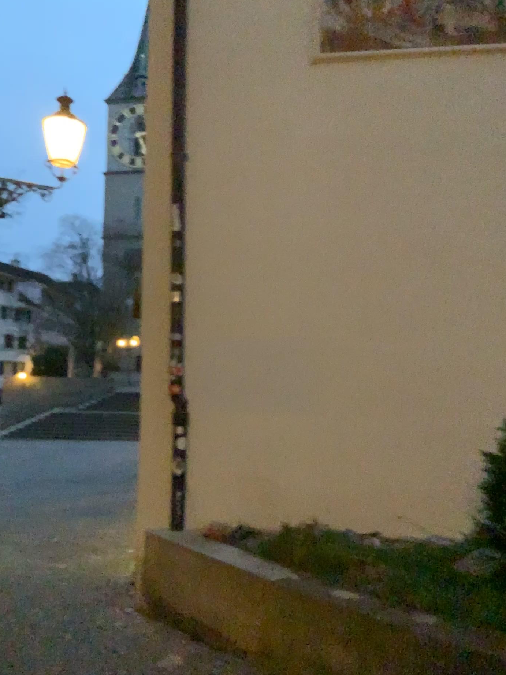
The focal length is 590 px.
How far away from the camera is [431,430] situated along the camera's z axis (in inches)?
170

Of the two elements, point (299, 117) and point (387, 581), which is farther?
point (299, 117)

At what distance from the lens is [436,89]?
4.48 metres

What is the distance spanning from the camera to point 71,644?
12.6 feet

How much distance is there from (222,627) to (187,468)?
46.6 inches

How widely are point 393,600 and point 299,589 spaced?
1.71 ft

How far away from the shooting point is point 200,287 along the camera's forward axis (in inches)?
181

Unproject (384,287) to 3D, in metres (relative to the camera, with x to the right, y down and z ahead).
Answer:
(0.99, -0.38, 4.44)

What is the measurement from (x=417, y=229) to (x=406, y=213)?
6.0 inches

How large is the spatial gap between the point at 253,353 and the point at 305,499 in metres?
1.16

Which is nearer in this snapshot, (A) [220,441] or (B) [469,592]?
(B) [469,592]

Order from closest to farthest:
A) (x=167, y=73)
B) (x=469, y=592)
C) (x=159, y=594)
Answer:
1. (x=469, y=592)
2. (x=159, y=594)
3. (x=167, y=73)

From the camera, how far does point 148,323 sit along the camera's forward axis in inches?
178

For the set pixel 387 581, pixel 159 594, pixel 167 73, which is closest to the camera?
pixel 387 581

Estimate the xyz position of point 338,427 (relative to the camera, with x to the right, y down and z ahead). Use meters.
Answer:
(0.64, 0.67, 4.42)

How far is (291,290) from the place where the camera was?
4.53 meters

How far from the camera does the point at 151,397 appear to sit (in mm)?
4399

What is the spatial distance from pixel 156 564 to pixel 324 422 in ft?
5.29

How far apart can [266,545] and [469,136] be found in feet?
10.9

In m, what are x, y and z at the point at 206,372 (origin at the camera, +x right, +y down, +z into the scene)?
(-0.36, 0.27, 4.55)

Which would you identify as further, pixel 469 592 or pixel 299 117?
pixel 299 117

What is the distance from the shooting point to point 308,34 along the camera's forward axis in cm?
463

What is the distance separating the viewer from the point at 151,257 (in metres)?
4.58
